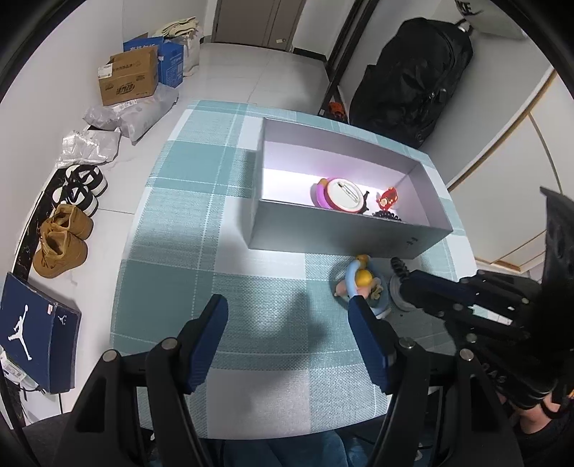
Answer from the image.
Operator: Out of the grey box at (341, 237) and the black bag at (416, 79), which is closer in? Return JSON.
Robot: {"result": "grey box"}
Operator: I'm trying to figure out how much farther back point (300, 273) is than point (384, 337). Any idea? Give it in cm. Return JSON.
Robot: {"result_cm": 10.3}
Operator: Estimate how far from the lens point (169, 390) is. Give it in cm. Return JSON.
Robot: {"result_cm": 5.0}
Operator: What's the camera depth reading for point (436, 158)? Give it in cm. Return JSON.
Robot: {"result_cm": 42.8}
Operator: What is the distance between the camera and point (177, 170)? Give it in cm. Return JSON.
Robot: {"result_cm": 19.4}
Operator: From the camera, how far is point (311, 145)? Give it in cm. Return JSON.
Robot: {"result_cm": 19.8}
